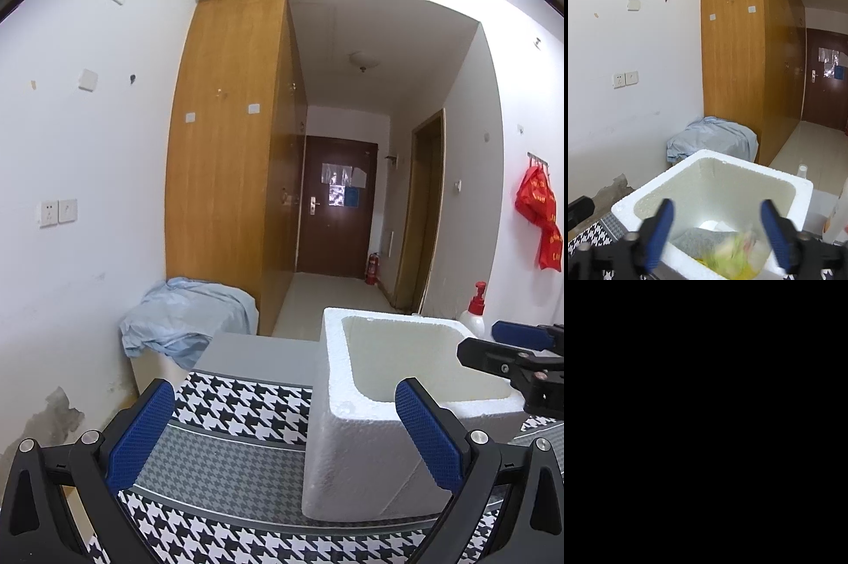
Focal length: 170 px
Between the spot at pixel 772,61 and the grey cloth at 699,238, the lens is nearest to the grey cloth at 699,238.
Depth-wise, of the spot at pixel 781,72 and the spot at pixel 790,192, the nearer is the spot at pixel 790,192.
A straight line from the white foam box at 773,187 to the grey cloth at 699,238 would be 137 millimeters long.
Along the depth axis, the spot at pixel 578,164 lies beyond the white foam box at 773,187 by 607 millimeters.
